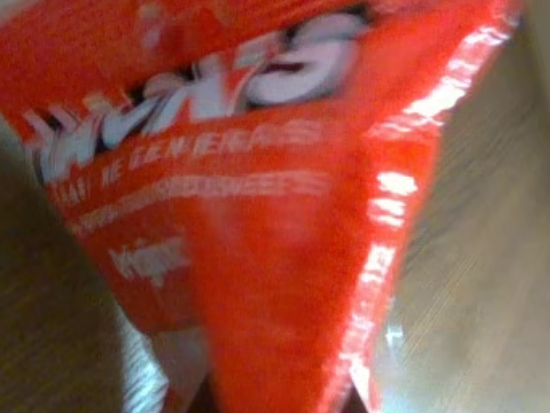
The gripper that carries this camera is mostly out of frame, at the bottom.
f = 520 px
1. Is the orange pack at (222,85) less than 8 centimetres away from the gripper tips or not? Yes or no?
Yes.
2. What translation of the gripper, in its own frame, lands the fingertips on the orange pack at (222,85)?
0.8 centimetres left, 5.4 centimetres up and 1.1 centimetres forward.
